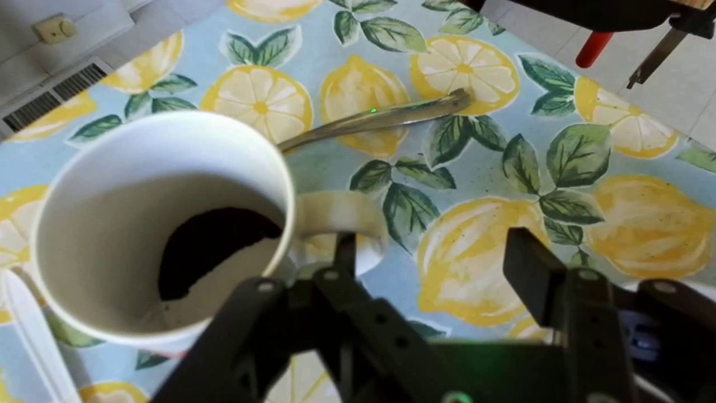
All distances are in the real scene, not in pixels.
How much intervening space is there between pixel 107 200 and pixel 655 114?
1.549m

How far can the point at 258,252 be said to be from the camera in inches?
8.20

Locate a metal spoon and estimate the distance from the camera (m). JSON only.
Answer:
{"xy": [369, 121], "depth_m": 0.267}

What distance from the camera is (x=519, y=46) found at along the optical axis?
30.7 cm

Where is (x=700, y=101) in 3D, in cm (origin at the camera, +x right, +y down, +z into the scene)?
(109.3, -32.2, 131.5)

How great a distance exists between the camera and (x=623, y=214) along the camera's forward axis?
0.249 m

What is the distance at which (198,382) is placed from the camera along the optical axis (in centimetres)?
8.2

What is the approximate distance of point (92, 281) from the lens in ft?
0.479

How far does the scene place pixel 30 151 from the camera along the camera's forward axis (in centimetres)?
25.3

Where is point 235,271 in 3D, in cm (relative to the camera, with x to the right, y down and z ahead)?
(-6.3, 3.5, 20.7)

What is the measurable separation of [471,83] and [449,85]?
0.016 metres

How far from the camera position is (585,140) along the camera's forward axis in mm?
271

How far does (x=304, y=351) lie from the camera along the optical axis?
0.389ft

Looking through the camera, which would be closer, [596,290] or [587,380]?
[587,380]

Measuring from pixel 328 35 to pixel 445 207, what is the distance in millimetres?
158

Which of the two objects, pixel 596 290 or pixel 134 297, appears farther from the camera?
pixel 134 297

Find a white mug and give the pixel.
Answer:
[106,224]

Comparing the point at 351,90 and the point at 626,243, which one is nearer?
the point at 626,243

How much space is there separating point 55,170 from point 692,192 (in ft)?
1.288
